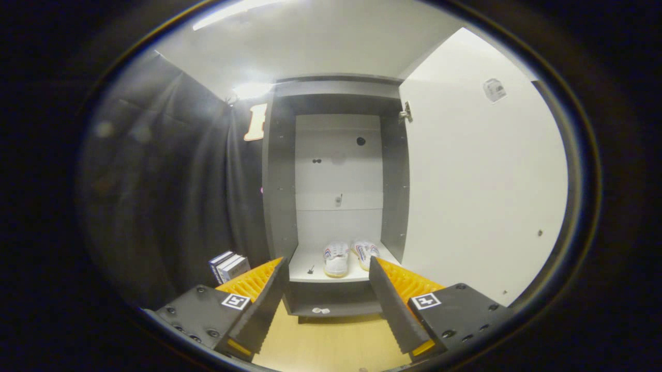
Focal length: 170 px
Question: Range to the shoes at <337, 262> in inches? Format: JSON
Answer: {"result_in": 15.4}

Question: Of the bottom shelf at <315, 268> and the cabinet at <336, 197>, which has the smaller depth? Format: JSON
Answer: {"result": "bottom shelf"}

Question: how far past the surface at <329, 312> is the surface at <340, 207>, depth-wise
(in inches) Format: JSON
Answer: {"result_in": 9.7}

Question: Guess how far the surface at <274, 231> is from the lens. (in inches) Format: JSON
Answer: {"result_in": 15.1}

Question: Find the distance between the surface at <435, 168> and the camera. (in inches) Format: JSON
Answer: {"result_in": 12.0}

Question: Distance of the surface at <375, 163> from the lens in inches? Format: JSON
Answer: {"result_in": 25.4}

